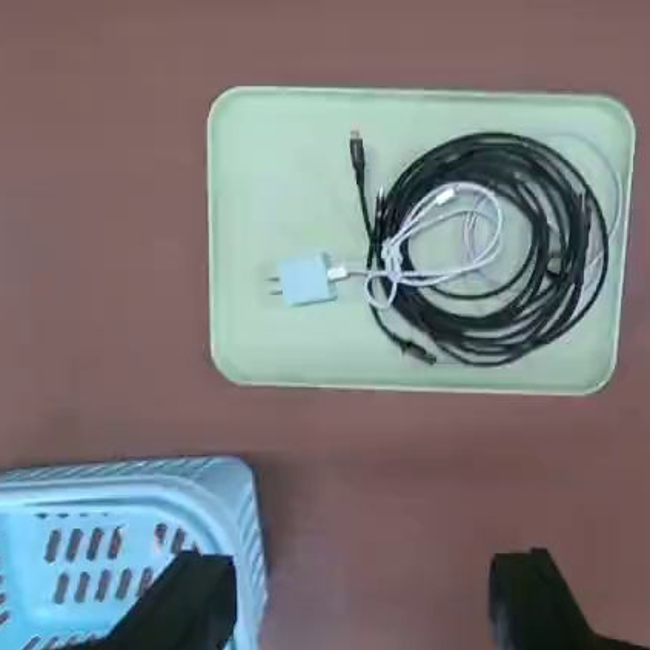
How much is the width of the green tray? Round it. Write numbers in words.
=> Twenty-seven centimetres
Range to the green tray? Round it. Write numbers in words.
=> Fifty-four centimetres
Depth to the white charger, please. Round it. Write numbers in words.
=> Fifty-five centimetres
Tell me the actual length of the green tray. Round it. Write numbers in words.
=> Thirty-eight centimetres
